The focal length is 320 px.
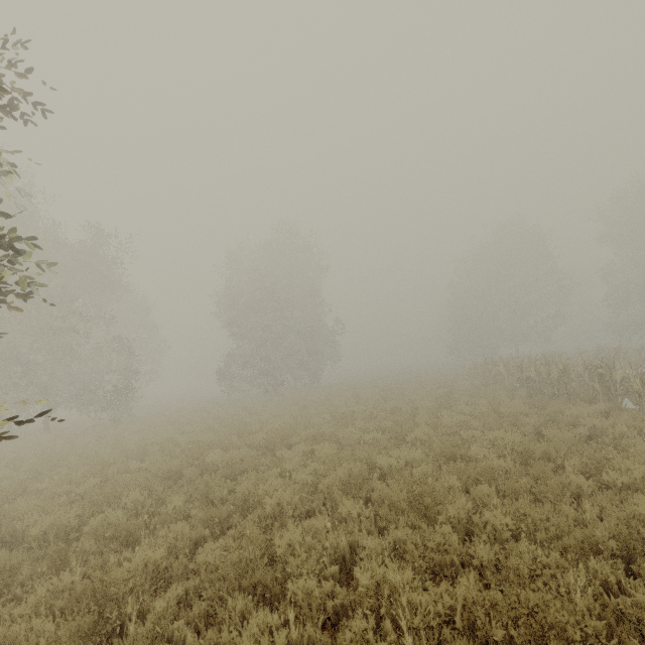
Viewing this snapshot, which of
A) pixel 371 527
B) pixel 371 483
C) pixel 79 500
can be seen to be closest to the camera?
pixel 371 527

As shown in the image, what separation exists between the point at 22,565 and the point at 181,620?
4.36 metres

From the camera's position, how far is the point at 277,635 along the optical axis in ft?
10.3

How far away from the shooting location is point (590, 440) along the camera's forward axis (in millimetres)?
8727

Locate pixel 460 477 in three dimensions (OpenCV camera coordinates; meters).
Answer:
(2.72, 3.06, 6.38)

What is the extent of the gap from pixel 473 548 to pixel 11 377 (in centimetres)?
2362

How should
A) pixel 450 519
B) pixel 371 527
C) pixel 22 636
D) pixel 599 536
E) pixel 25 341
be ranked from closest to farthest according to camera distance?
pixel 22 636, pixel 599 536, pixel 450 519, pixel 371 527, pixel 25 341

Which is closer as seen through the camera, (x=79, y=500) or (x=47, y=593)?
(x=47, y=593)

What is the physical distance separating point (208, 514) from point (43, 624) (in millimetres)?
2507

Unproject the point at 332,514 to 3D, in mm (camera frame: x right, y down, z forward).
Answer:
(176, 3523, 5918)

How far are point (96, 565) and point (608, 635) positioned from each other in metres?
6.49

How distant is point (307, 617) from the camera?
3637mm

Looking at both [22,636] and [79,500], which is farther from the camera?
[79,500]

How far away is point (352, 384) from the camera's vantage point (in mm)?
31047

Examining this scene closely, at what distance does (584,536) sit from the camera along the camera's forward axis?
392 cm

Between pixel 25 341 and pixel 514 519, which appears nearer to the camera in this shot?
pixel 514 519

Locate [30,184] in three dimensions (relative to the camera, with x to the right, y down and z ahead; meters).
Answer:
(-19.07, -8.99, 21.08)

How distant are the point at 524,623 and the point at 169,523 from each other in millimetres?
5735

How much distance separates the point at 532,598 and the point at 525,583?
558mm

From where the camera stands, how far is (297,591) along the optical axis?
3.65m

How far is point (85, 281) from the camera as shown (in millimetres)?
21547
